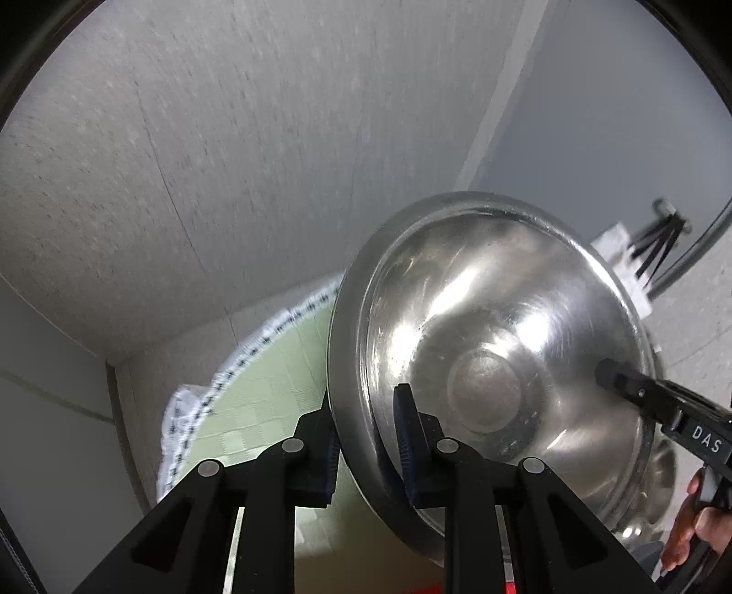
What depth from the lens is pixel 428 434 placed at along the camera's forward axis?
8.9 cm

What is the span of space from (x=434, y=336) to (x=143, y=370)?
48.12 inches

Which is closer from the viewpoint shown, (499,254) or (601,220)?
(499,254)

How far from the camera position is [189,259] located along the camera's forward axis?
70.6 cm

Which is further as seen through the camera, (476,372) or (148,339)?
(148,339)

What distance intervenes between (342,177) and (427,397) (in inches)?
30.14

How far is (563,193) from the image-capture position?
2.335 feet

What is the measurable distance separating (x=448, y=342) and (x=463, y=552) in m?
0.153

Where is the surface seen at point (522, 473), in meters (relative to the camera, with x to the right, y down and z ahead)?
(0.046, 0.046, 0.066)

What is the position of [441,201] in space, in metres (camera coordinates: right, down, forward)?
(0.044, -0.068, 0.152)

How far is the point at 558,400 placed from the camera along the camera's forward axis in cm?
17.6

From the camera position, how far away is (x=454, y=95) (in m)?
0.650

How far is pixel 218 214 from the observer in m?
0.652

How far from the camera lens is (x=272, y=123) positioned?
0.519 m

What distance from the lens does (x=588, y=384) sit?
0.543ft

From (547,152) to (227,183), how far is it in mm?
979

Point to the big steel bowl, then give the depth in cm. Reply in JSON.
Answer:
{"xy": [493, 365], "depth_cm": 18.8}

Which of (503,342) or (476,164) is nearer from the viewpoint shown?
(503,342)
